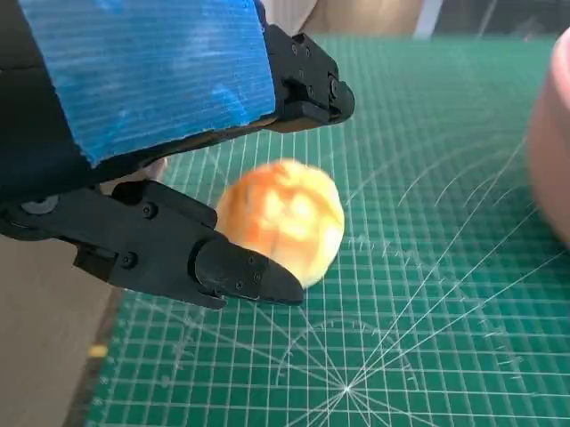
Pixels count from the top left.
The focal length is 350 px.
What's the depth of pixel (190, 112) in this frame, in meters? 0.062
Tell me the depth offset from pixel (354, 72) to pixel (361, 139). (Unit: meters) -0.051
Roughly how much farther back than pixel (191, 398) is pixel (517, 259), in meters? 0.039
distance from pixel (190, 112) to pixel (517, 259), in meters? 0.216
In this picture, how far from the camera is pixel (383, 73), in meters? 0.316
